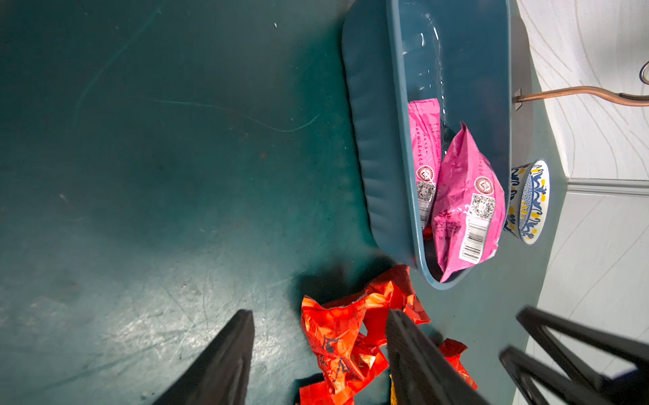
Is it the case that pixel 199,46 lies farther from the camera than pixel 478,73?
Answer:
No.
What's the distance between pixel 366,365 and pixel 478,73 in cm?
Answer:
27.8 centimeters.
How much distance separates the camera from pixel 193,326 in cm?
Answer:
14.5 centimeters.
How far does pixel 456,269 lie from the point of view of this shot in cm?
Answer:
18.5 centimeters.
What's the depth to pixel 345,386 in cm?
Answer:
17.7 centimeters.
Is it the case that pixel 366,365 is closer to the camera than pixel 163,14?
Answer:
No.
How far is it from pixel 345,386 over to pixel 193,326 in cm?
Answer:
12.2 centimeters.
